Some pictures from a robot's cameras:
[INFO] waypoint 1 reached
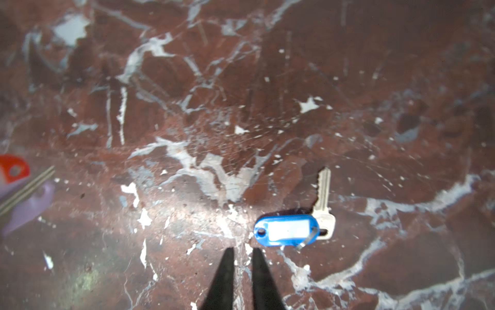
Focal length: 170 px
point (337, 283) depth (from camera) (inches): 5.8
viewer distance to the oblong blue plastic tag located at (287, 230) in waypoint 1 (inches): 5.2
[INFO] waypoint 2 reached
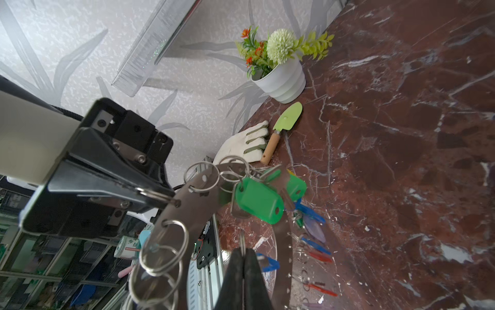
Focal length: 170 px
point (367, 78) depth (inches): 14.2
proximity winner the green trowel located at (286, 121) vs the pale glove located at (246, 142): green trowel
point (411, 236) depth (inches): 8.3
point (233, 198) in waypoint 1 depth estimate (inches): 5.2
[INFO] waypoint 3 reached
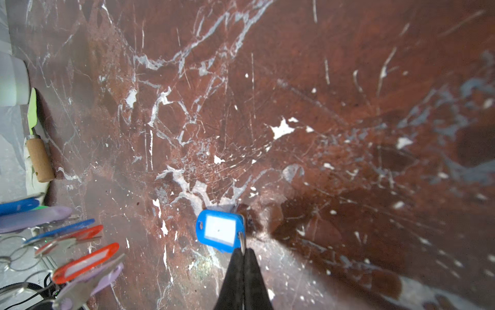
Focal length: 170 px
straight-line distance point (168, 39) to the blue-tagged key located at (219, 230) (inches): 5.5
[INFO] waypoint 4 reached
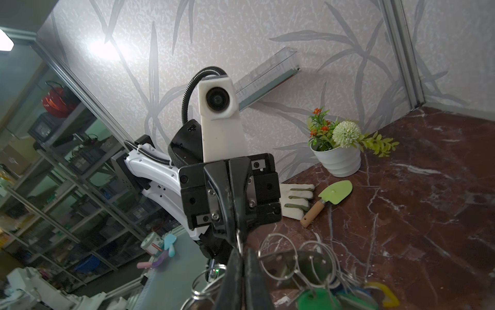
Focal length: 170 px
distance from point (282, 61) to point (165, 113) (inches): 19.6
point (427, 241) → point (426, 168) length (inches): 7.3
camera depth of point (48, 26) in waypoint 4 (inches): 24.3
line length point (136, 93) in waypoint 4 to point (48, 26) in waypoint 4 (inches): 13.4
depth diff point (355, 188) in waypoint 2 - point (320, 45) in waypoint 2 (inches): -3.6
